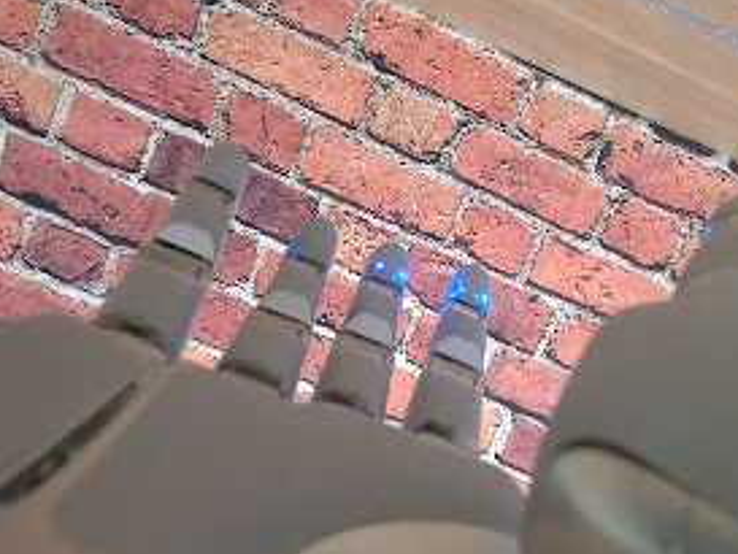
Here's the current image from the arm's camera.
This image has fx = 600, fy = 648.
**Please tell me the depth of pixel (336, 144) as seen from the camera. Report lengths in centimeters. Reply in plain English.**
The camera sees pixel (336, 144) at a depth of 65.0 centimeters.

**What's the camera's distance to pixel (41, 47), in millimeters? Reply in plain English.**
The z-distance from the camera to pixel (41, 47) is 634 millimeters.

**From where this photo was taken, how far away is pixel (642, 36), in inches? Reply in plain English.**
Pixel (642, 36) is at a depth of 17.5 inches.

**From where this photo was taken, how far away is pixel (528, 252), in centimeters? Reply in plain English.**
From the viewpoint of this photo, pixel (528, 252) is 67.2 centimeters away.

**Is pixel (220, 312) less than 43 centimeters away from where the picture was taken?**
nope

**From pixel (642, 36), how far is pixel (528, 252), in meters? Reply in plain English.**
Pixel (642, 36) and pixel (528, 252) are 0.271 meters apart.

